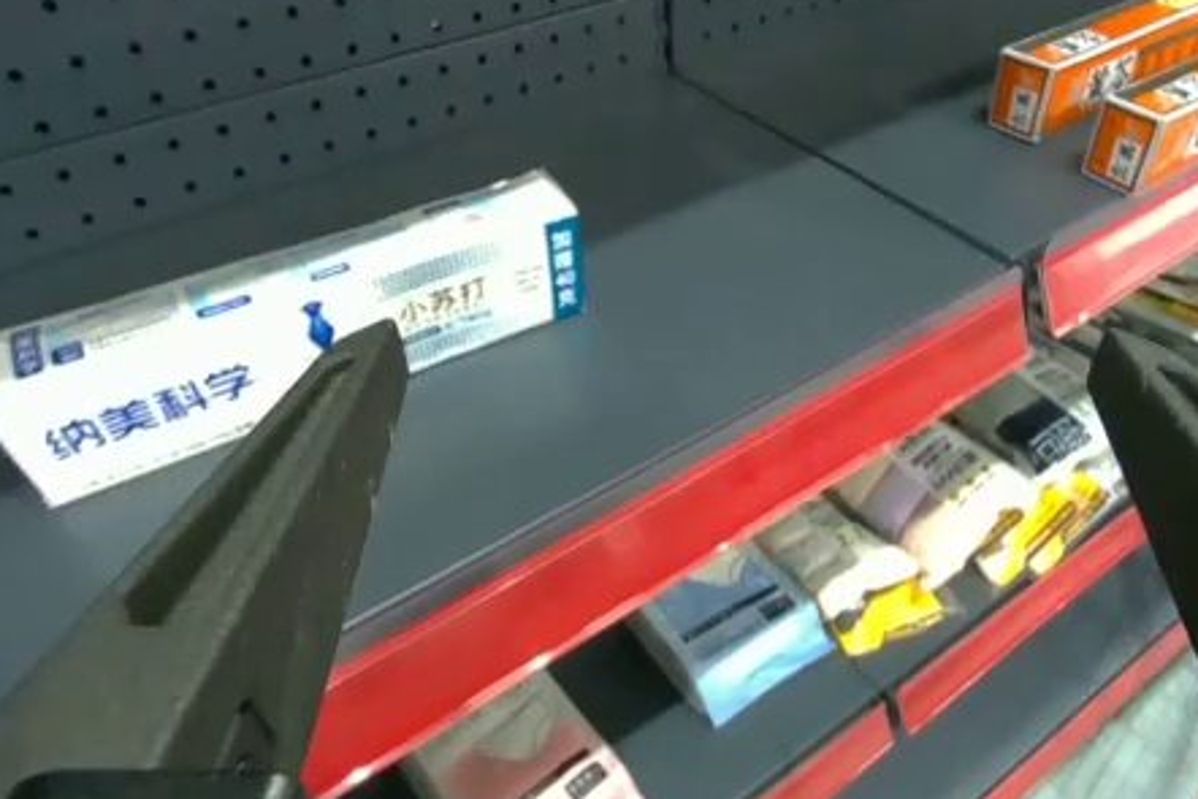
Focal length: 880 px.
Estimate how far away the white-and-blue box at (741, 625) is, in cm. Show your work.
Physical span: about 12.7 cm
Endpoints: (673, 676), (796, 586)
Span in pixels = sqrt((796 - 673)^2 + (676 - 586)^2) = 152 px
Distance = focal length * physical span / span in pixels = 880 * 12.7 / 152 = 73.5 cm
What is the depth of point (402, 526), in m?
0.32
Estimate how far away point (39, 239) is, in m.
0.46
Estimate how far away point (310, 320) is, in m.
0.34
